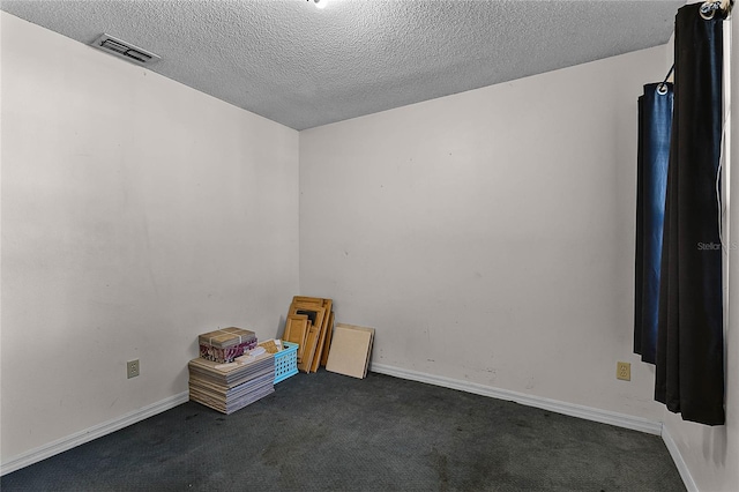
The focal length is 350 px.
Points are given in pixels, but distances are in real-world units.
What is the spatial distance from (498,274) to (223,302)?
2281 mm

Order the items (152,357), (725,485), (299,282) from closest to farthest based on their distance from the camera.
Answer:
1. (725,485)
2. (152,357)
3. (299,282)

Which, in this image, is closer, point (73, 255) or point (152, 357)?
point (73, 255)

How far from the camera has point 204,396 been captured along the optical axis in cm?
262

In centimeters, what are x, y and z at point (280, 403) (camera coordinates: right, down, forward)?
(-68, 119, 266)

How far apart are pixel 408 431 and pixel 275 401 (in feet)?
3.48

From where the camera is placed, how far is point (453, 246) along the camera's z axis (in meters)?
2.92

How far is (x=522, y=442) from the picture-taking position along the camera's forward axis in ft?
7.00

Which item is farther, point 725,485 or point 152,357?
point 152,357

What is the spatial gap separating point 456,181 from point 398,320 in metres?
1.32

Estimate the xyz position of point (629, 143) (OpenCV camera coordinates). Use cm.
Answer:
(169, -66, 229)

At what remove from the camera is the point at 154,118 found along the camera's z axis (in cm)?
253

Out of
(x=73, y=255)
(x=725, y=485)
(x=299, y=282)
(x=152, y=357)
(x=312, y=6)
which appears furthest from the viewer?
(x=299, y=282)

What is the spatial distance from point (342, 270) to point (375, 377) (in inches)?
41.2

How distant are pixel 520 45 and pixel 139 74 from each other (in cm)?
254

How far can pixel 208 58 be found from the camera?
231cm

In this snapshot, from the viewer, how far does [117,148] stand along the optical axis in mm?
2328

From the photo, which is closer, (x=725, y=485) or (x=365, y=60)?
(x=725, y=485)

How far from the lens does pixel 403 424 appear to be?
2359 millimetres

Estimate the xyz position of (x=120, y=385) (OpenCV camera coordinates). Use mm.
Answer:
(-1646, 921, 2332)

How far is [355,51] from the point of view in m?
2.23

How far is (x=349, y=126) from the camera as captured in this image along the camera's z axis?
3.46m

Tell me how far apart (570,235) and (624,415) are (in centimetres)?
122
